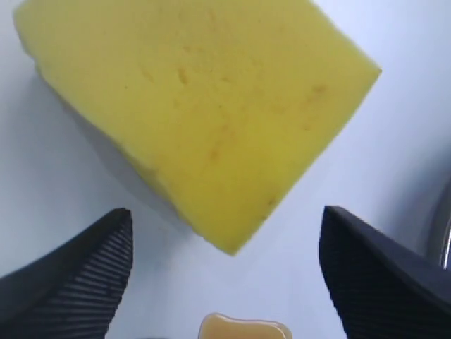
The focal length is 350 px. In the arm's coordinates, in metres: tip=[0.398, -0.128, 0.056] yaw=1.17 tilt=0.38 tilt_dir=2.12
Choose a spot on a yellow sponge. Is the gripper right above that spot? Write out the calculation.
Yellow sponge: pixel (221, 95)
Spot straight below the gripper: (217, 231)
Offset right in the image ≈ 0.001 m
Offset up in the image ≈ 0.054 m
Image right, in the arm's axes = (cos(yaw), sin(yaw)) = (cos(1.17), sin(1.17)) = (0.390, 0.921)
Image up, in the arm's axes = (-sin(yaw), cos(yaw)) = (-0.921, 0.390)
Move = offset right × image right + offset up × image up = 0.001 × (0.390, 0.921) + 0.054 × (-0.921, 0.390) = (-0.049, 0.022) m
Goal = tip + move = (0.398, -0.128) + (-0.049, 0.022) = (0.349, -0.106) m
Distance to move = √((-0.049)² + 0.022²) = 0.054 m
Lined up (within 0.02 m)? 0.054 ≥ 0.02, so no
